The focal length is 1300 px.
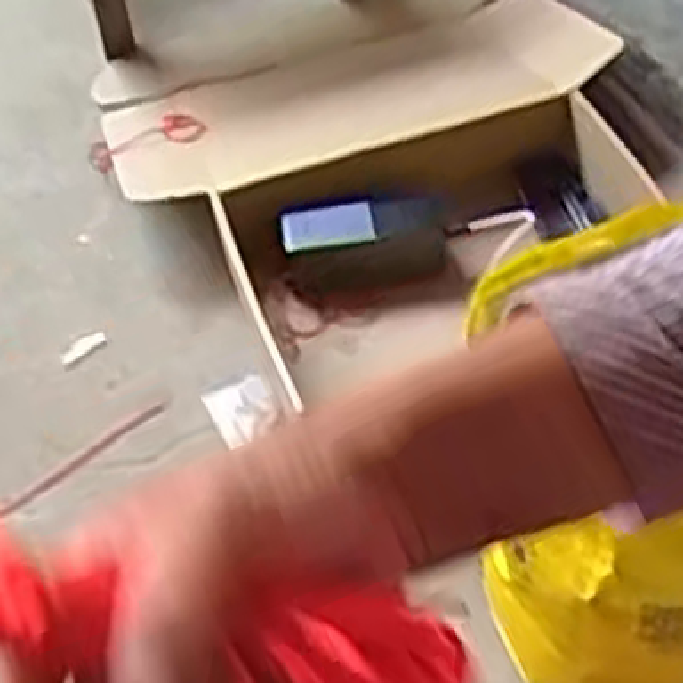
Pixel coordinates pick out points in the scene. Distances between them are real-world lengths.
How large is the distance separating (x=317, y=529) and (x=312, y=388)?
24.50 inches

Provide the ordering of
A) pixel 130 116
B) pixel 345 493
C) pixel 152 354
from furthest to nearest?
1. pixel 130 116
2. pixel 152 354
3. pixel 345 493

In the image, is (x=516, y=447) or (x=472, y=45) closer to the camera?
(x=516, y=447)

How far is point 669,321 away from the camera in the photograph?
0.415 m

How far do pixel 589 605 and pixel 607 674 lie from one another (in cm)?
5.0

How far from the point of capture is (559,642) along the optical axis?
72.5cm

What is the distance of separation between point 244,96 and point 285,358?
0.295 m

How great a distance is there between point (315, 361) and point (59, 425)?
201 millimetres

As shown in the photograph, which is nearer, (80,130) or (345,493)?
(345,493)

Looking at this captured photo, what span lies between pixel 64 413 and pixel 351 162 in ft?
0.986

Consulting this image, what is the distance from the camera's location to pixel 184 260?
44.51 inches

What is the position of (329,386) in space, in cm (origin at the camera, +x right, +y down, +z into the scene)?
(-0.9, 3.5, 100.8)

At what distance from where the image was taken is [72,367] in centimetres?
101.9

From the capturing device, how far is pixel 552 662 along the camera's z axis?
73.6 cm

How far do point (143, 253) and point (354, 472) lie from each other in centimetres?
75.4

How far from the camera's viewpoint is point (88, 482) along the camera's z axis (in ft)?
3.129

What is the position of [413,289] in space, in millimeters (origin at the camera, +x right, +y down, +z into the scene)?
(56, -41, 1018)

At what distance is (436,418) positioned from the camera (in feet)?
1.319

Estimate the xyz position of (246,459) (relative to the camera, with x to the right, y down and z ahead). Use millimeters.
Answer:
(-27, 34, 377)

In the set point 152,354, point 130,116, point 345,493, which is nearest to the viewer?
point 345,493

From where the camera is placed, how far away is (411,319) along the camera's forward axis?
3.350 ft

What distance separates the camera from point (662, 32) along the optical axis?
1.067m
